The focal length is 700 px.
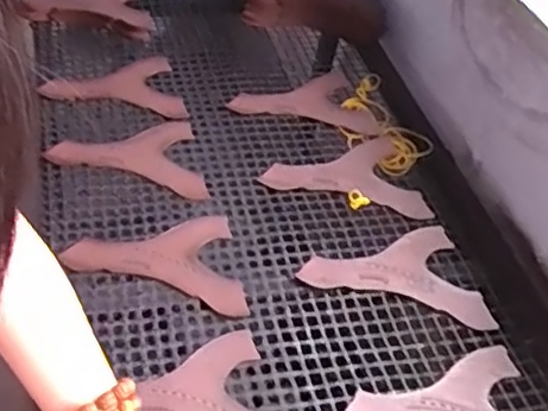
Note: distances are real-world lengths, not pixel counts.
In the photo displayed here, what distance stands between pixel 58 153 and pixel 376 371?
0.505 m

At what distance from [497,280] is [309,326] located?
0.840 feet

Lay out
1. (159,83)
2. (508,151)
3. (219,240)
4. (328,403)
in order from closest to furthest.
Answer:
(328,403)
(219,240)
(508,151)
(159,83)

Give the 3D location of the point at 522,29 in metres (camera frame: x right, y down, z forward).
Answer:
(0.323, -0.236, 0.968)

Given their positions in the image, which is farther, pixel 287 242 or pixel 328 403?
pixel 287 242

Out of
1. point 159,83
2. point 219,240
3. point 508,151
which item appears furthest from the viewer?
point 159,83

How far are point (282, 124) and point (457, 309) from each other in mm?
379

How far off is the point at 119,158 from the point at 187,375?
350 millimetres

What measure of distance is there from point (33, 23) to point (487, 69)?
2.497 feet

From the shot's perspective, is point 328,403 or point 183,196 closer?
point 328,403

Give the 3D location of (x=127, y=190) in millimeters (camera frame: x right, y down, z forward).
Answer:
(-203, -21, 950)

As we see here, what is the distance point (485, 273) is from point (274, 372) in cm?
31.8

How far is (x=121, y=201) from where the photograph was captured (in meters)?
0.937

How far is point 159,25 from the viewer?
1.276 metres

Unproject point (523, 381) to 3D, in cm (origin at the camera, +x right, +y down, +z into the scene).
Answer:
(27.1, 19.3, 85.2)

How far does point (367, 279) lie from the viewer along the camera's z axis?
911mm

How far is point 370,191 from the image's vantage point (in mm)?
1030

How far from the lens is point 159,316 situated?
828mm

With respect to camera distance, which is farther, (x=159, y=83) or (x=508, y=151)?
(x=159, y=83)

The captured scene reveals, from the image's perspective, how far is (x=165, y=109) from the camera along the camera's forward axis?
1077 millimetres

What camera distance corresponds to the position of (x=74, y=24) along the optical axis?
121.2 cm

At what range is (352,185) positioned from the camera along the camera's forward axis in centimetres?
103.9

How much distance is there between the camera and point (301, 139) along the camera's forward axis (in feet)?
3.561
